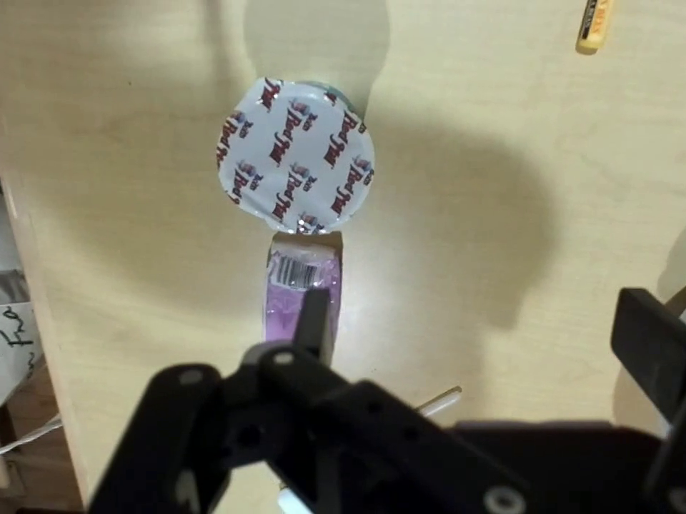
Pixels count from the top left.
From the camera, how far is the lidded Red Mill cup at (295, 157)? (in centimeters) 32 centimetres
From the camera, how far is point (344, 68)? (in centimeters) 38 centimetres
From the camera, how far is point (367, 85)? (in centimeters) 38 centimetres
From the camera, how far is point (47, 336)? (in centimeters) 51 centimetres
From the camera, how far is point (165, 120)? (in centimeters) 40 centimetres
